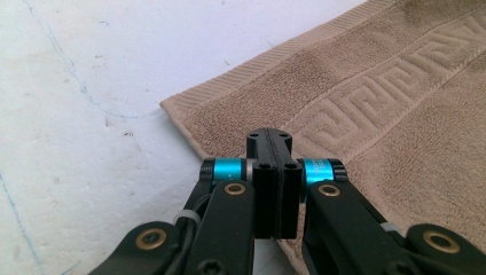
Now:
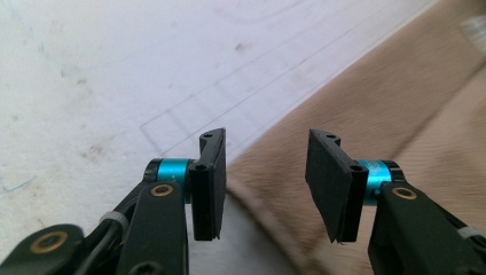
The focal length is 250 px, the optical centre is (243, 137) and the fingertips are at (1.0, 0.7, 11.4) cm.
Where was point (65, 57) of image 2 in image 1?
[110, 101]
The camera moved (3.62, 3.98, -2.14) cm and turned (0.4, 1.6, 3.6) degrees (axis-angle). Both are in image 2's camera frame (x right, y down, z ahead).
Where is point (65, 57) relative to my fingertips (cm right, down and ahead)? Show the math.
Match in image 1: (110, 101)
Lens distortion: small
Corrected for the turn = (110, 101) rotated by (-0.4, -1.6, -3.6) degrees = (99, 111)
Disparity in y = 111 − 57 = 54 px
Pixels from centre = 111 − 137 = -26 px
Depth = (focal length × move down − pixels from centre × move ahead) / disparity = (250 × 3.98 − (-26) × (-2.14)) / 54 = (995 − 55.64) / 54 = 939.36 / 54 = 17.4 cm
Right of the camera = (x − centre x) × depth / focal length = (65 − 243) × 17.4 / 250 = -12.4 cm
Down from the camera = (y − centre y) × depth / focal length = (57 − 137) × 17.4 / 250 = -5.6 cm
From the fingertips = (right, down, depth) − fingertips = (-12.4, -5.6, 17.4) − (1.0, 0.7, 11.4) = (-13.4, -6.3, 6.0) cm
Between the fingers? no
